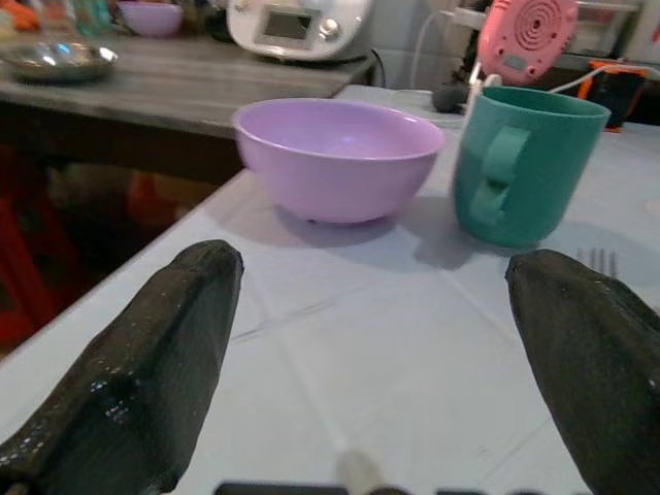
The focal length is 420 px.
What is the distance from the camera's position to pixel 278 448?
0.152 metres

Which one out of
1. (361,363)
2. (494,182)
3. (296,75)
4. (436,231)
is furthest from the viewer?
(296,75)

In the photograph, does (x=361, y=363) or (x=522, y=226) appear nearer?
(x=361, y=363)

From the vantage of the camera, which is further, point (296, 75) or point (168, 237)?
point (296, 75)

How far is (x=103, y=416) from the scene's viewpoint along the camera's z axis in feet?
0.181

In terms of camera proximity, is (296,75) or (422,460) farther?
(296,75)

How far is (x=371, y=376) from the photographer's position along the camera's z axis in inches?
7.28

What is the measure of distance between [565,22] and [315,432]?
0.693 metres

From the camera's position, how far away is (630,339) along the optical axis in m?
0.064

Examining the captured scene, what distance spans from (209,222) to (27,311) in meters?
0.970

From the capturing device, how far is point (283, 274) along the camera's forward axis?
0.807ft

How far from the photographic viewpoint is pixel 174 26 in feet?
3.279

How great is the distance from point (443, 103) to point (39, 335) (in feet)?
1.884

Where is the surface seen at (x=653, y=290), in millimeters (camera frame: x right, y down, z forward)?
(202, 31, 260)

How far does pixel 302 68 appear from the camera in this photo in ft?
2.657

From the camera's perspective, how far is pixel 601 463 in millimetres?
68

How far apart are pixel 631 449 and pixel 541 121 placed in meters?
0.203

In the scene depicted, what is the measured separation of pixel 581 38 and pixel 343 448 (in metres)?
0.758

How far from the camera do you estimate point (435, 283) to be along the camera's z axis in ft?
0.823

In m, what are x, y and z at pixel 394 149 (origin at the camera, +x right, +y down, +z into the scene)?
(0.052, -0.074, 0.337)

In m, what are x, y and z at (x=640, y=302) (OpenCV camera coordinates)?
(0.054, 0.011, 0.072)

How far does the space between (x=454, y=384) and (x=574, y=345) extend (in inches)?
4.71

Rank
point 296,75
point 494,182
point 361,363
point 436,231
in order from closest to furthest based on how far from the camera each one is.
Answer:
1. point 361,363
2. point 494,182
3. point 436,231
4. point 296,75
